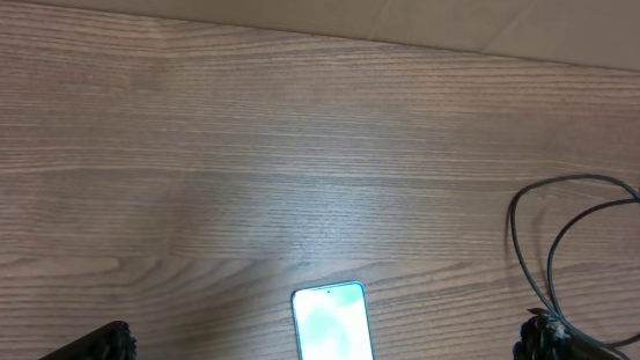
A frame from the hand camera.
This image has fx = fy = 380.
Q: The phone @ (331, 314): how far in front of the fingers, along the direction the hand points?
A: roughly 9.0 inches
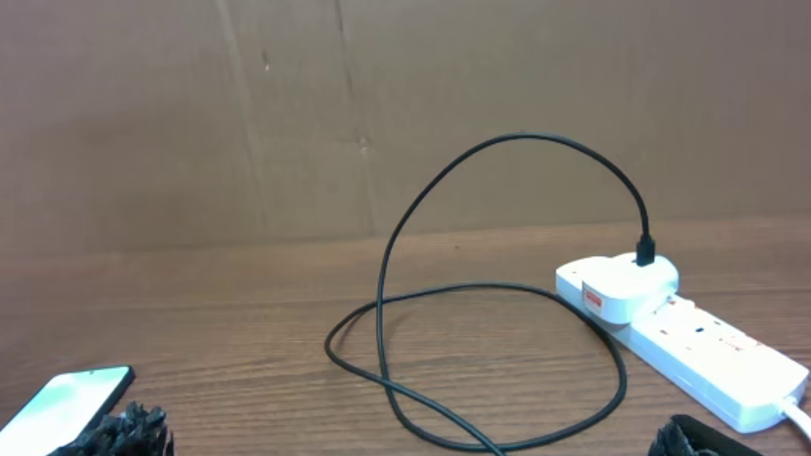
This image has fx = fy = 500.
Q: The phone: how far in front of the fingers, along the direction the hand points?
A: roughly 9.8 inches
